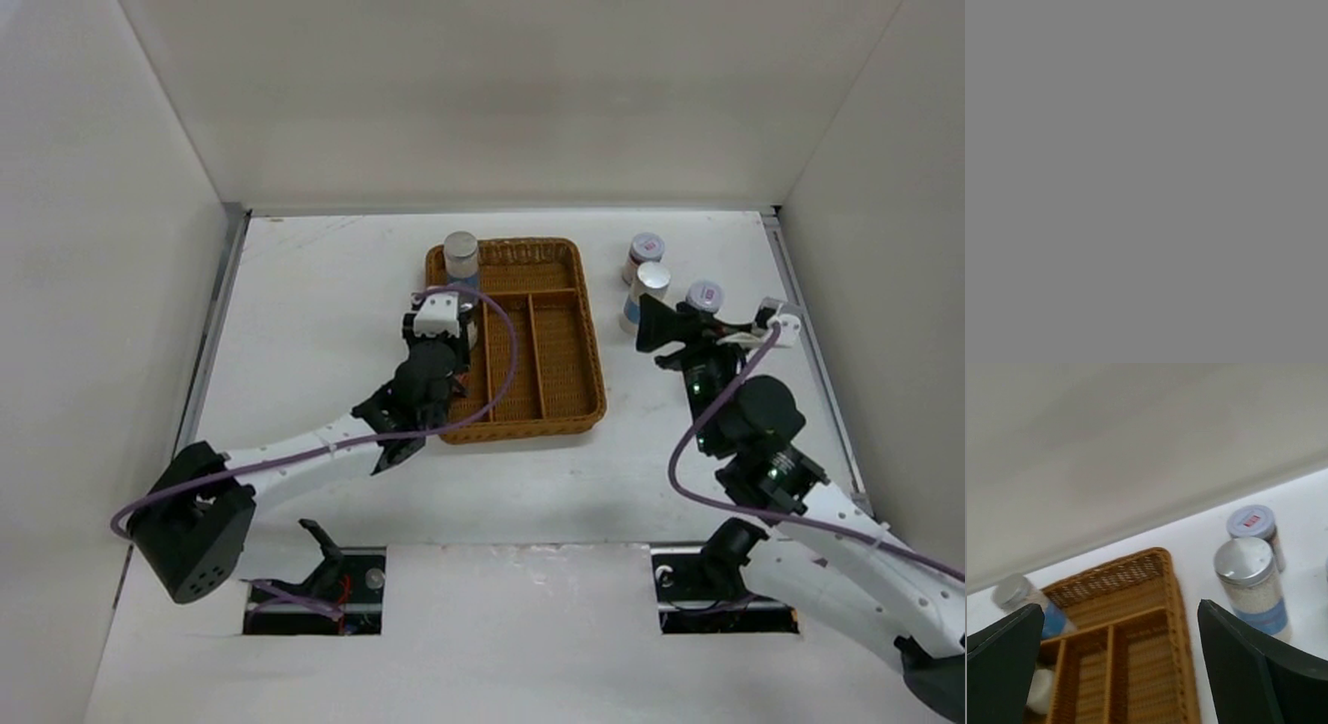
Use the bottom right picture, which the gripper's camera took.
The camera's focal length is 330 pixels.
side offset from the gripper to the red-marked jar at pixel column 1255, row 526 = right by 0.17 metres
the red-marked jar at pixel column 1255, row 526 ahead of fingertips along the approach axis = 0.23 metres
